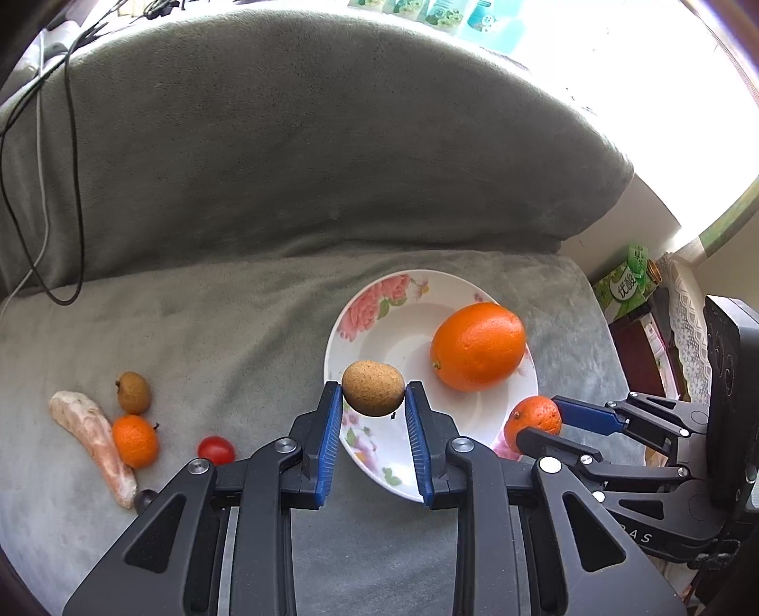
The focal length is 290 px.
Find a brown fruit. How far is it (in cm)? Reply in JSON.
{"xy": [373, 385], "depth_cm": 11.4}
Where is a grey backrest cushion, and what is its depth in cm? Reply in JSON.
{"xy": [280, 127], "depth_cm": 14.9}
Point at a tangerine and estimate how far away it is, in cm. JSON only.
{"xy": [478, 347], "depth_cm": 18.3}
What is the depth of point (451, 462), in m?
0.07
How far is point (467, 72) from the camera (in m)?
0.14
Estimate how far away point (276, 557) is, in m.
0.04
